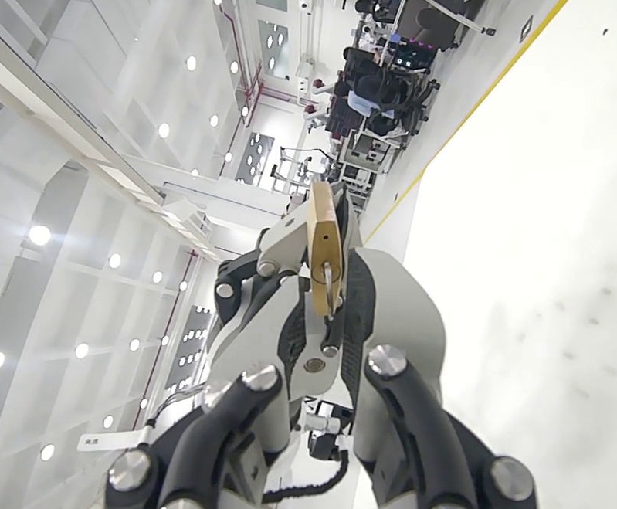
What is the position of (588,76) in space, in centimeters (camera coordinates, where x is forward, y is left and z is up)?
(31.4, -23.8, 15.2)

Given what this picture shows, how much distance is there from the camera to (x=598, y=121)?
282mm

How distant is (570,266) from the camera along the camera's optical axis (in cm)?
25.7

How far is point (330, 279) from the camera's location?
14.7 cm

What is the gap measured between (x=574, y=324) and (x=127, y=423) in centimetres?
715.1

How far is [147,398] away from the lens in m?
6.51

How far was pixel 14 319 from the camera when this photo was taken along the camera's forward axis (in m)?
4.12

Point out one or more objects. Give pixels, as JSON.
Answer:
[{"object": "key", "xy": [329, 296]}]

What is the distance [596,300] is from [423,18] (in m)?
4.46

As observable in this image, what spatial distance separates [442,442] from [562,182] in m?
0.31

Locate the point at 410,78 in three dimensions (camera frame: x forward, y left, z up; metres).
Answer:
(5.298, -1.449, 2.461)

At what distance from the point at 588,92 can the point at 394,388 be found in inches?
13.81

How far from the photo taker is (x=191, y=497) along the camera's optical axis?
61 millimetres

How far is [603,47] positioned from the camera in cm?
30.6

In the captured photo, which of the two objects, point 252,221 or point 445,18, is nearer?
point 445,18

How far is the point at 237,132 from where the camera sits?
7.76 meters
